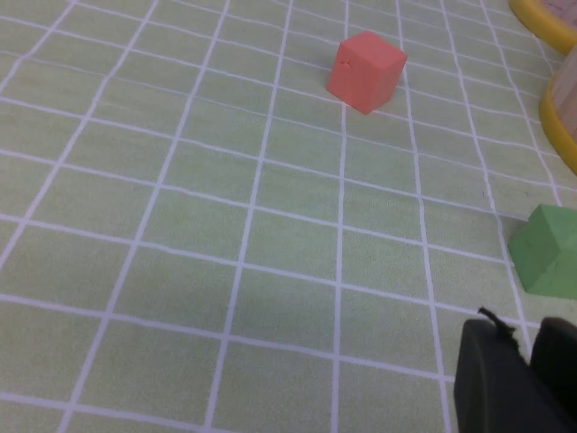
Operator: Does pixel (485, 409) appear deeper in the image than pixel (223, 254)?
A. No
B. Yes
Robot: A.
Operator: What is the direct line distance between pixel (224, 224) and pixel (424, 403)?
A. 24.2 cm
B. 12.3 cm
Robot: B.
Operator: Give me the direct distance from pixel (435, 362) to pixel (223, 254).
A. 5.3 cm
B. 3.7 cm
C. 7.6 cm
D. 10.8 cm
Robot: D.
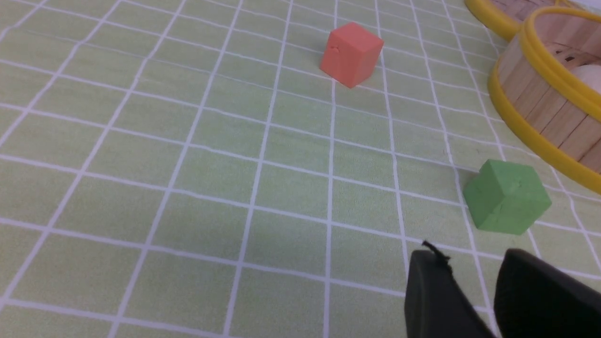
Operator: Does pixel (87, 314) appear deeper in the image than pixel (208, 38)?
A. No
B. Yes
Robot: A.
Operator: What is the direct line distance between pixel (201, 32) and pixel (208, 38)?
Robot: 0.8 cm.
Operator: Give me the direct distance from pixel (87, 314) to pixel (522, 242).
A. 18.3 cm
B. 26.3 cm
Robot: B.
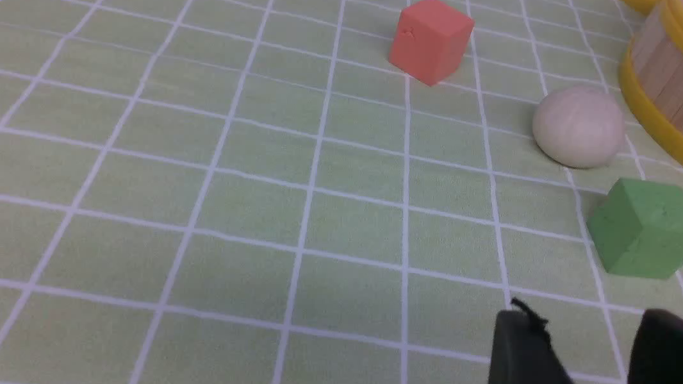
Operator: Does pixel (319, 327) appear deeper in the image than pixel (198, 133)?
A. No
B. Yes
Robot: A.
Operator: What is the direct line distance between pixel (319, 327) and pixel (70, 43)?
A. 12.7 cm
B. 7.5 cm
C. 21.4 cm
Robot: C.
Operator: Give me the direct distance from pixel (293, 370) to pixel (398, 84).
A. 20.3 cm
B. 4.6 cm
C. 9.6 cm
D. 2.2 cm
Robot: A.
